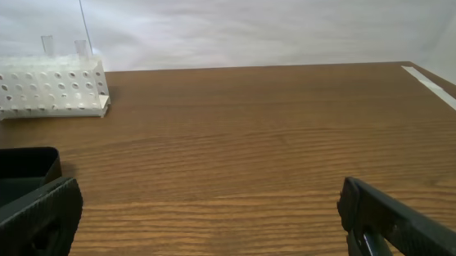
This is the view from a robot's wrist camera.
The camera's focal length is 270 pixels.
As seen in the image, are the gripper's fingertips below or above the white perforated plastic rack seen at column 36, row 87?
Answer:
In the image, the gripper's fingertips are below the white perforated plastic rack seen at column 36, row 87.
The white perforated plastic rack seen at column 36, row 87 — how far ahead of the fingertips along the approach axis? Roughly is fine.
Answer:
The white perforated plastic rack: 287 millimeters.
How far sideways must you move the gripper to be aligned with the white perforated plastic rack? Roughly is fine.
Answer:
296 millimeters left.
